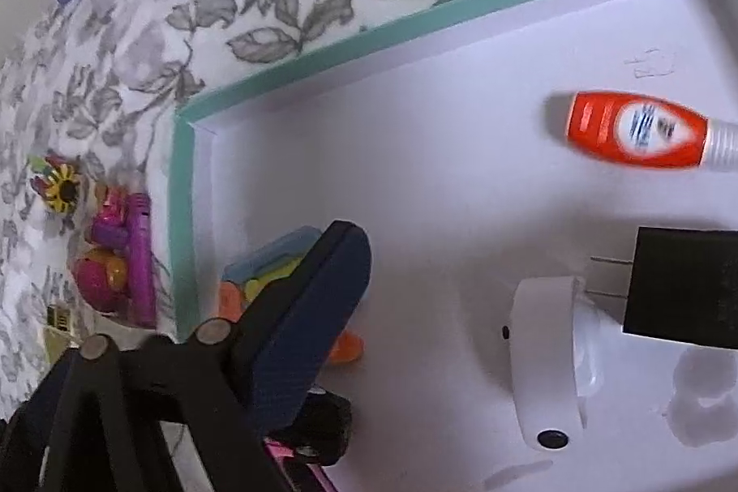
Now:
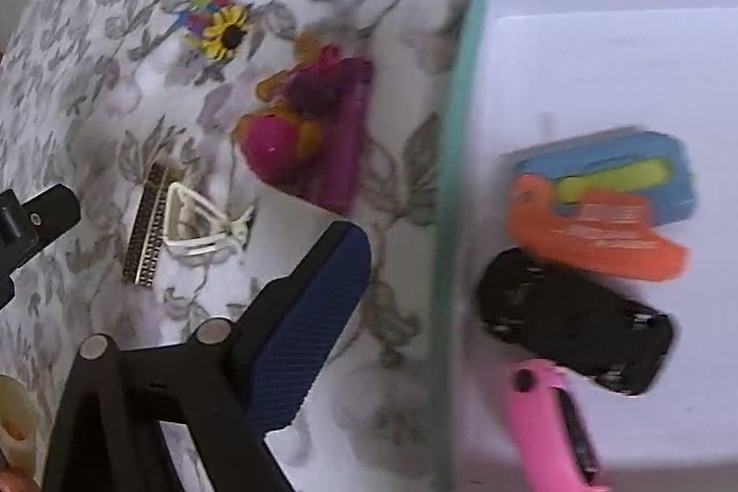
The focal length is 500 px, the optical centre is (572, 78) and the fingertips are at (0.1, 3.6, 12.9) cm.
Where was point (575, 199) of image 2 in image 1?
[252, 301]
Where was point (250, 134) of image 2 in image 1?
[79, 276]
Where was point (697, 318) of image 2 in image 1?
[376, 397]
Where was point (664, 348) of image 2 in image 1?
[341, 427]
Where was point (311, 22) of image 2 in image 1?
[111, 165]
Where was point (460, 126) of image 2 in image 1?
[182, 249]
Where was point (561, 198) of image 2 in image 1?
[246, 301]
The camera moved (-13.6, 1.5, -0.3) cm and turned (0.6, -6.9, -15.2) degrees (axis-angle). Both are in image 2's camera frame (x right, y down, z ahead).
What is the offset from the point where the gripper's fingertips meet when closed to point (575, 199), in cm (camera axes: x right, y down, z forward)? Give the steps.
In image 1: (252, 301)
Lens distortion: too large to triangulate
Estimated depth ~ 18.4 cm
Right of the camera = (x - centre x) * depth / focal length = (575 - 572) * 18.4 / 500 = 0.1 cm
Down from the camera = (y - centre y) * depth / focal length = (199 - 78) * 18.4 / 500 = 4.5 cm
From the fingertips = (right, down, depth) - fingertips = (0.1, 4.5, 18.4) - (0.1, 3.6, 12.9) = (0.0, 0.9, 5.5) cm
Between the fingers? no
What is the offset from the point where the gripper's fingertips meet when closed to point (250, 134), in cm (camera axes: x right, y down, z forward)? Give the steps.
In image 1: (79, 276)
Lens distortion: too large to triangulate
Estimated depth ~ 20.0 cm
Right of the camera ~ -15.2 cm
Down from the camera ~ 2.6 cm
From the fingertips = (right, down, depth) - fingertips = (-15.2, 2.6, 20.0) - (0.1, 3.6, 12.9) = (-15.3, -1.0, 7.1) cm
Between the fingers? no
